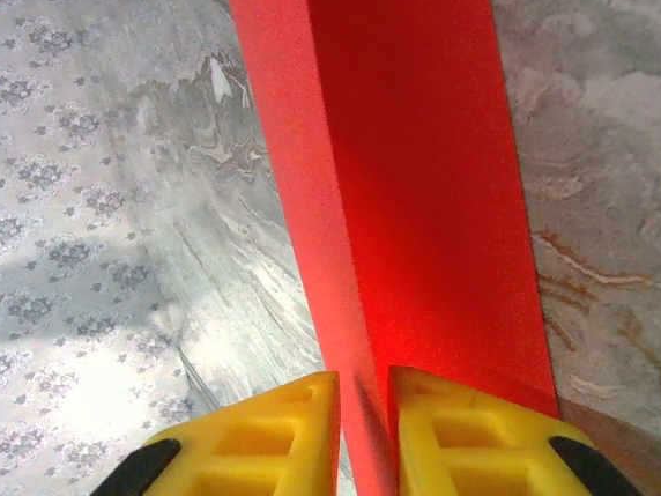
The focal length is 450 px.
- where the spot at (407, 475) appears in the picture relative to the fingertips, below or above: below
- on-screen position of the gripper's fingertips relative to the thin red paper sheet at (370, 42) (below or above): below
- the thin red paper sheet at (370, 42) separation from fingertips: 3 inches
